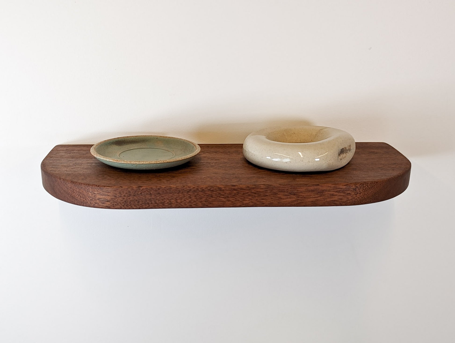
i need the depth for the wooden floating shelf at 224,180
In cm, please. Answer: It's about 72.5 cm away.
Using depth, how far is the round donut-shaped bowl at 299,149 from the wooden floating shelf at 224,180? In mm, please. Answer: 97 mm
